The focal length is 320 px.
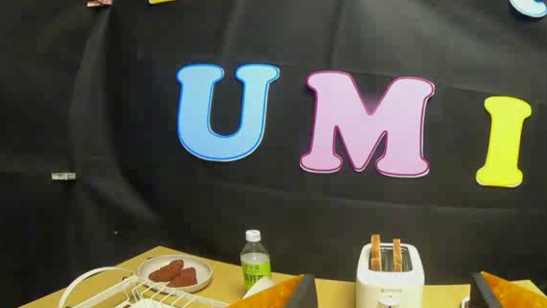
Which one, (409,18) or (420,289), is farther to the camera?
(409,18)

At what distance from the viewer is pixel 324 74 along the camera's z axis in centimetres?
84.3

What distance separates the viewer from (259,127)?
892mm

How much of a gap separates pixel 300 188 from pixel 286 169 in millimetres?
72

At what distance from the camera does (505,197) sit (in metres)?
0.717

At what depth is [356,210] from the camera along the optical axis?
0.830 metres

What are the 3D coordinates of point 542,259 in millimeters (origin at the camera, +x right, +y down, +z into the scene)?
(814, 414, 683)

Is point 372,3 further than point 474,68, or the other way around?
point 372,3

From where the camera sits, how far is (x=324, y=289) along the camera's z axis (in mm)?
726

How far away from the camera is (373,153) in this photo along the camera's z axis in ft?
2.671

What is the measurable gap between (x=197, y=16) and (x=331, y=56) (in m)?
0.499

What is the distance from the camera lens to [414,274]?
48.0cm

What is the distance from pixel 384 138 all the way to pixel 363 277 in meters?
0.455

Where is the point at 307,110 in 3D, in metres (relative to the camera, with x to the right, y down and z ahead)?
(0.089, -0.135, 0.857)

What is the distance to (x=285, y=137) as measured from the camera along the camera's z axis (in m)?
0.874

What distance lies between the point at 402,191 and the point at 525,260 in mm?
499

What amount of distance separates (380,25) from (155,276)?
0.986 meters

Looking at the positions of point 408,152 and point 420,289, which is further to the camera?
point 408,152

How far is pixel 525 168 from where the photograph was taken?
2.292 ft

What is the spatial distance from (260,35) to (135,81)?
48.2cm

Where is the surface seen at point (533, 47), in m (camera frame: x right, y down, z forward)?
(0.763, -0.397, 0.674)
